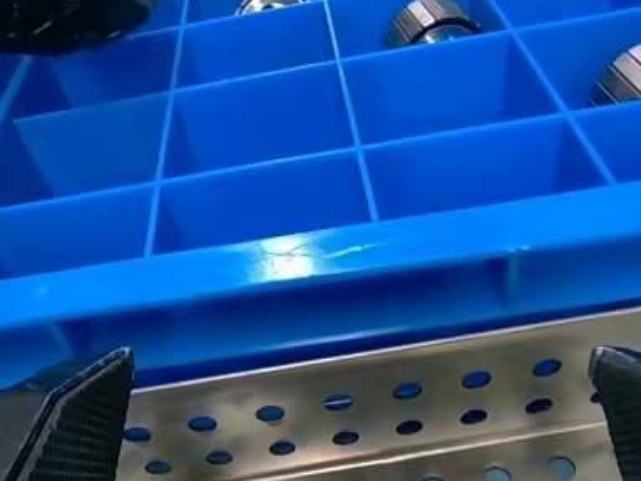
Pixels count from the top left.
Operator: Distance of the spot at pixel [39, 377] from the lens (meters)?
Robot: Close to 0.081 meters.
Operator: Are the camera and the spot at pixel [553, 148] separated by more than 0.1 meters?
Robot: Yes
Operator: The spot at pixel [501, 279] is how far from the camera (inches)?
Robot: Roughly 5.2 inches from the viewpoint.
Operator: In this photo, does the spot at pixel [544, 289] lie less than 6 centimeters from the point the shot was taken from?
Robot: No
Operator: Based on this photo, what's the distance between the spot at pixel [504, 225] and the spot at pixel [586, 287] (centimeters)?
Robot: It's about 2.4 centimeters.
